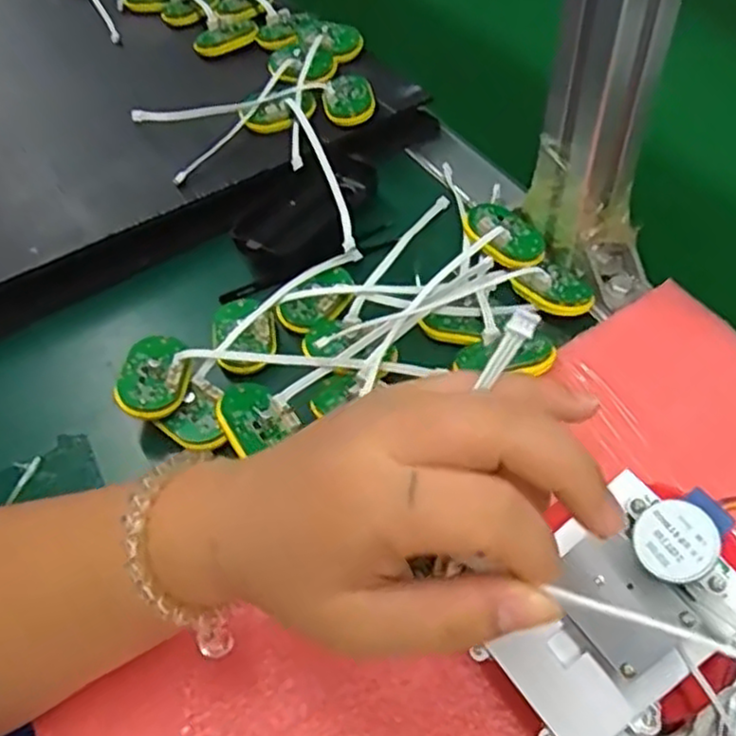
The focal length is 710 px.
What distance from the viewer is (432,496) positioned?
0.17 m

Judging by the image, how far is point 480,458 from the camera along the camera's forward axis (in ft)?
0.58

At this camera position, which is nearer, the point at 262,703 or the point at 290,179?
the point at 262,703

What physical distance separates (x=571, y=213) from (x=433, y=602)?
288mm

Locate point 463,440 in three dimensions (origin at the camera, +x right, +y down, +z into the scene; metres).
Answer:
(0.023, 0.018, 0.175)

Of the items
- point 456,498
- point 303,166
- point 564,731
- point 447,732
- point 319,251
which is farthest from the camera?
point 303,166

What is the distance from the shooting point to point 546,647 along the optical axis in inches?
9.85

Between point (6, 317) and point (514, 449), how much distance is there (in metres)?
0.38

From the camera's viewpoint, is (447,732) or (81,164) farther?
(81,164)

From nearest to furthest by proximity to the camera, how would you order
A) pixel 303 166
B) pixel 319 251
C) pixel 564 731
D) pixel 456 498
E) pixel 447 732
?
1. pixel 456 498
2. pixel 564 731
3. pixel 447 732
4. pixel 319 251
5. pixel 303 166

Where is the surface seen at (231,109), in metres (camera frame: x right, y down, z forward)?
(-0.098, -0.186, 0.513)

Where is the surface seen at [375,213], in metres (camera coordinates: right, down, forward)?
(0.005, -0.104, 0.483)

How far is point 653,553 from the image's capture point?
0.21 meters

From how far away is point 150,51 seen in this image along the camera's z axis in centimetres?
59.5

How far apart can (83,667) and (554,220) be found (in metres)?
0.34

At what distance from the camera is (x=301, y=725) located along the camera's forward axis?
287 mm

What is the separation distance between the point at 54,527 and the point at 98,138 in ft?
1.06

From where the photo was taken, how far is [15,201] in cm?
49.5

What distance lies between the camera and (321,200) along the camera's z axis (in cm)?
49.3

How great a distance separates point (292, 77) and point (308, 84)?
13mm

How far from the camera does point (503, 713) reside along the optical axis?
286mm

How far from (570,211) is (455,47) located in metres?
2.00

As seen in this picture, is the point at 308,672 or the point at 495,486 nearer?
the point at 495,486
